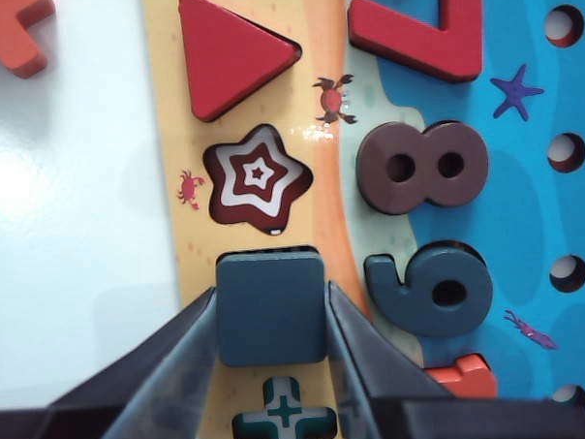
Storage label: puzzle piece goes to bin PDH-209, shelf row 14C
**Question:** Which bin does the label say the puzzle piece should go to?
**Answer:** It should go to bin PDH-209.

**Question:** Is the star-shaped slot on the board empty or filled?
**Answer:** It is empty, with a striped star pattern showing inside it.

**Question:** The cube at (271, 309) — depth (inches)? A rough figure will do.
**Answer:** 4

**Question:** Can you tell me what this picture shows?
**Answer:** A gripper holds a dark blue square block over a colourful beach-themed puzzle board with shape and number pieces on a white surface.

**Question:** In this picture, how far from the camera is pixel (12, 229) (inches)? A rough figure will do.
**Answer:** 5

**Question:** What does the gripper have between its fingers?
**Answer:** It is holding a dark blue square block.

